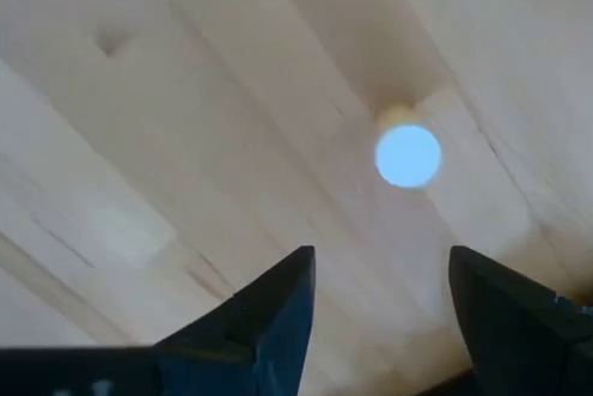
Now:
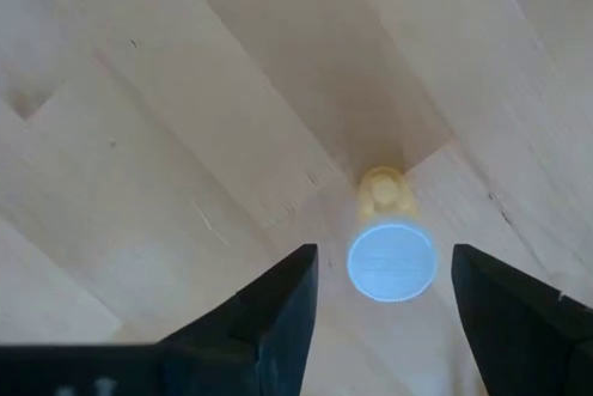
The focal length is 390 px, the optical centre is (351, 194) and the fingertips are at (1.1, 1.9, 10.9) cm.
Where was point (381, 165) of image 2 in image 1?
[395, 101]
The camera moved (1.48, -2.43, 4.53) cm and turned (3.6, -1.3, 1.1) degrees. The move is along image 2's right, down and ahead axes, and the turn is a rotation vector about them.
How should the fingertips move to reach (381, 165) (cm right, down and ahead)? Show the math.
In image 1: (395, 101)
Lens distortion: small
With the camera's turn undone = (395, 101) rotated by (-3.6, 1.3, -1.1) degrees = (402, 125)
Disparity in y = 125 − 165 = -40 px
Pixels from centre = 125 − 194 = -69 px
Depth = (focal length × move down − pixels from centre × move ahead) / disparity = (390 × (-2.43) − (-69) × 4.53) / (-40) = (-947.7 − (-312.57)) / (-40) = -635.13 / (-40) = 15.9 cm
Right of the camera = (x − centre x) × depth / focal length = (381 − 351) × 15.9 / 390 = 1.2 cm
Down from the camera = (y − centre y) × depth / focal length = (165 − 194) × 15.9 / 390 = -1.2 cm
Offset = (right, down, depth) − fingertips = (1.2, -1.2, 15.9) − (1.1, 1.9, 10.9) = (0.1, -3.1, 5.0) cm
Is that point where the fingertips would close? no
